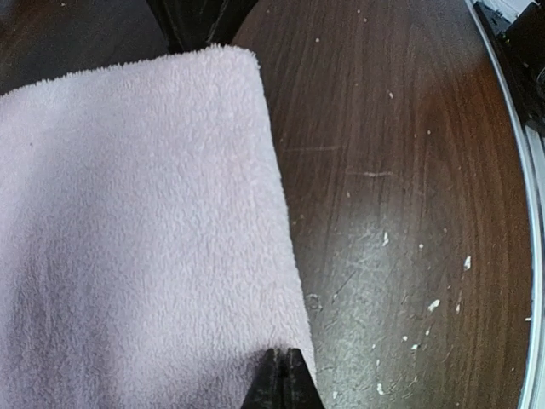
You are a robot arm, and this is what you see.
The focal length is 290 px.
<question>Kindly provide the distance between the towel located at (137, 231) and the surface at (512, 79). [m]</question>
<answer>The distance is about 0.312 m.</answer>
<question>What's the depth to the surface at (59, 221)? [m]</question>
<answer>I'd say 0.098 m.</answer>
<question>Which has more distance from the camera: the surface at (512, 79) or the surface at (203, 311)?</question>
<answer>My answer is the surface at (512, 79).</answer>
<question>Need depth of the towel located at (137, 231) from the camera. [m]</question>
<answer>It's 0.102 m away.</answer>
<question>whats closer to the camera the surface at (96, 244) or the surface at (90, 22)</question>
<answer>The surface at (96, 244).</answer>
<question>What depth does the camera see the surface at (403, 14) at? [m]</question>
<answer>About 0.190 m.</answer>
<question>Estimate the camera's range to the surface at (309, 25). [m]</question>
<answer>About 0.163 m.</answer>
